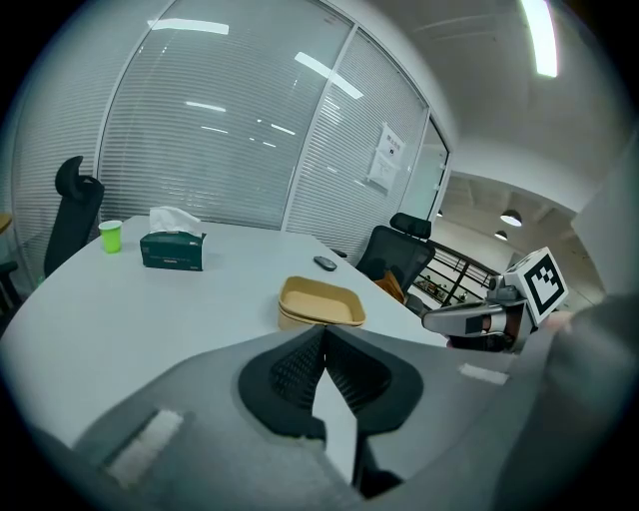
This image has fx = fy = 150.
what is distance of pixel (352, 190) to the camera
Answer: 40 inches
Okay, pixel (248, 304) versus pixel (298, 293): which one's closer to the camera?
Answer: Pixel (248, 304)
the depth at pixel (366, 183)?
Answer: 41 inches
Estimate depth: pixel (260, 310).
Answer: 11 inches
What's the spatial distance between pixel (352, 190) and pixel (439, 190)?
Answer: 67 inches
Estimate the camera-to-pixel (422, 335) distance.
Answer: 13 inches
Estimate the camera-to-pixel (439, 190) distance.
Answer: 68 inches
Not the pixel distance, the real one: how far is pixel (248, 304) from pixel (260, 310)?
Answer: 1 inch
